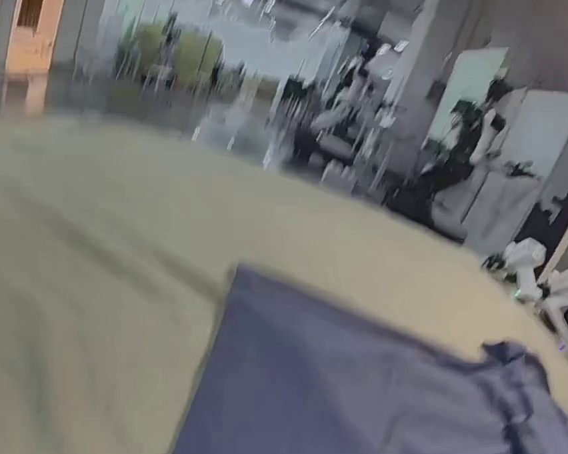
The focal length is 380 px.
Q: What depth would a depth sensor at the camera report for pixel <435, 315>? Use feet. A rough figure will do.
A: 2 ft from the camera.
Q: the depth at pixel <142, 300>? Use feet. A rough figure will do.
A: It's about 1 ft away.
Q: What's the distance from my viewpoint to pixel <374, 183>? Use feet. A rough figure will do.
A: Approximately 14 ft.
Q: Quick check: how far is pixel <366, 108> from pixel <142, 300>? Use feet. A rough figure will do.
A: roughly 14 ft
